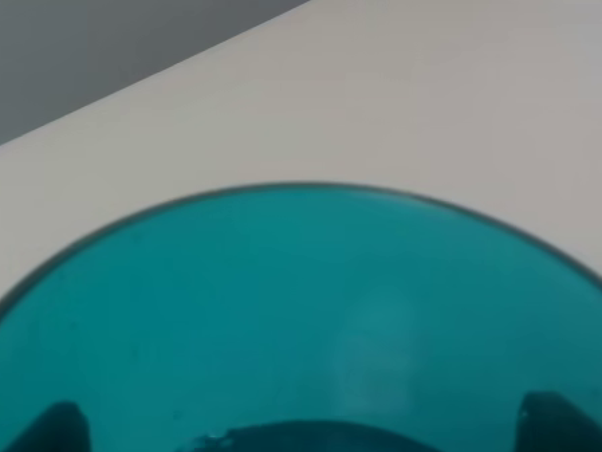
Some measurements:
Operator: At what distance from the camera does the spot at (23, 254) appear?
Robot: About 237 millimetres.
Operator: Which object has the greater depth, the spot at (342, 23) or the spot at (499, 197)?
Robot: The spot at (342, 23).
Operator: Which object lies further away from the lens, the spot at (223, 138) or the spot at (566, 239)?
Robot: The spot at (223, 138).
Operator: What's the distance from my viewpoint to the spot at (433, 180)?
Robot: About 284 millimetres.
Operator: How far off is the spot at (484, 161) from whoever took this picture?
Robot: About 297 millimetres.
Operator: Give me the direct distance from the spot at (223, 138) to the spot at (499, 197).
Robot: About 100 millimetres.
